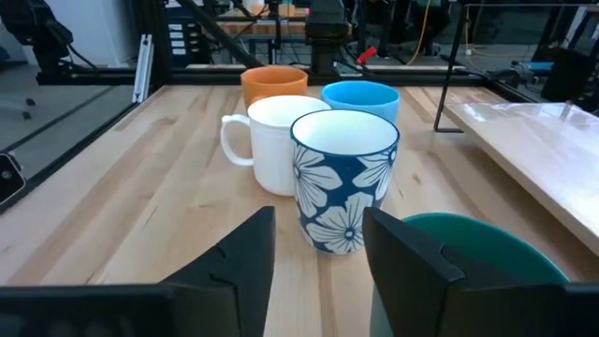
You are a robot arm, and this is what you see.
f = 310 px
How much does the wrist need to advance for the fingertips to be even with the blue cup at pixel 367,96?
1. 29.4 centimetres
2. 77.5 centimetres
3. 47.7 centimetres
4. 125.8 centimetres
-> 1
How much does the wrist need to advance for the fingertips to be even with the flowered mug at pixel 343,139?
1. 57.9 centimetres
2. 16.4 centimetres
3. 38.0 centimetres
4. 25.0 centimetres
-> 2
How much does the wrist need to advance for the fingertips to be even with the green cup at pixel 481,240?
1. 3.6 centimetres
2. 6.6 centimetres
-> 1
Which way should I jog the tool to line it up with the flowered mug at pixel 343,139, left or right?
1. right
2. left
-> 1
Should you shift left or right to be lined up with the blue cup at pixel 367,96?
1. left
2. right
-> 2
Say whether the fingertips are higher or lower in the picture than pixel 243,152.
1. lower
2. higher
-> 1
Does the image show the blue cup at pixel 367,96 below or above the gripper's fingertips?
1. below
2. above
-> 2
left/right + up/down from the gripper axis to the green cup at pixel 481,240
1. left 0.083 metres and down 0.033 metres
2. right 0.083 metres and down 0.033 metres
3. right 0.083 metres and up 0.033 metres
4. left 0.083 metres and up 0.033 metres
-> 2
